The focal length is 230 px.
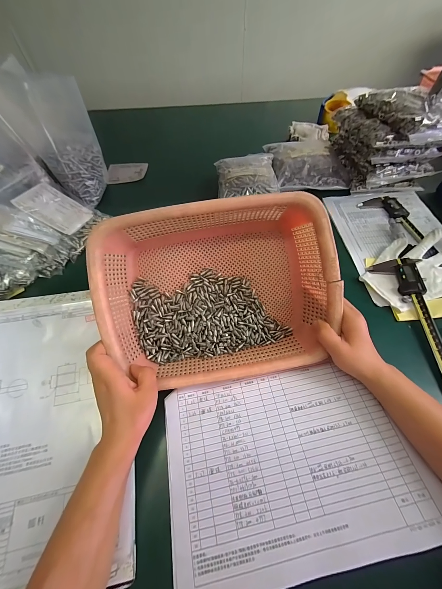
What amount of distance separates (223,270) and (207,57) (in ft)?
6.18

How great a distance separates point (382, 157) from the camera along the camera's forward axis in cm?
47.9

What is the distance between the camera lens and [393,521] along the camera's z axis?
240mm

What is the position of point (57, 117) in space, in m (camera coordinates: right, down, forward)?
(-0.343, -0.370, 0.485)

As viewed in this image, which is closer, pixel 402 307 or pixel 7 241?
pixel 402 307

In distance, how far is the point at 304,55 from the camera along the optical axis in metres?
1.20

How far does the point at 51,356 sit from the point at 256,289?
0.31m

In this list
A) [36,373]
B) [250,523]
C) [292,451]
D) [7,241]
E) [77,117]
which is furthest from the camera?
[77,117]

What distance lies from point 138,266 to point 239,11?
169.2cm

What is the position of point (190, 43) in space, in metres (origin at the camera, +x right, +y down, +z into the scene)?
(-0.207, -1.688, 1.556)

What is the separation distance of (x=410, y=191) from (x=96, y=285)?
2.218 feet

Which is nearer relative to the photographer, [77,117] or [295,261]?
[295,261]

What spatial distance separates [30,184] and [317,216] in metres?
0.59

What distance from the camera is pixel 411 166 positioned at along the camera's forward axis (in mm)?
501

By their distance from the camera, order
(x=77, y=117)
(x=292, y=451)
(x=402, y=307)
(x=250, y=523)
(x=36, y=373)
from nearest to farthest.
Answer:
(x=250, y=523) → (x=292, y=451) → (x=36, y=373) → (x=402, y=307) → (x=77, y=117)

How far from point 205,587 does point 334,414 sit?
0.22 meters

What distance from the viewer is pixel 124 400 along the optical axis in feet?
0.82

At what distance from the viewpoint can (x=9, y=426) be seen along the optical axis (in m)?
0.28

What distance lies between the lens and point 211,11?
132.0 centimetres

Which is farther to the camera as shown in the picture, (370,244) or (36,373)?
(370,244)

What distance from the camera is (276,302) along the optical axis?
14.00 inches

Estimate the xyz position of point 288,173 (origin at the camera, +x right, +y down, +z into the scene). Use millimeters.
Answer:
(163, -291, 559)

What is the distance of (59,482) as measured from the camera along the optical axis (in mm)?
261
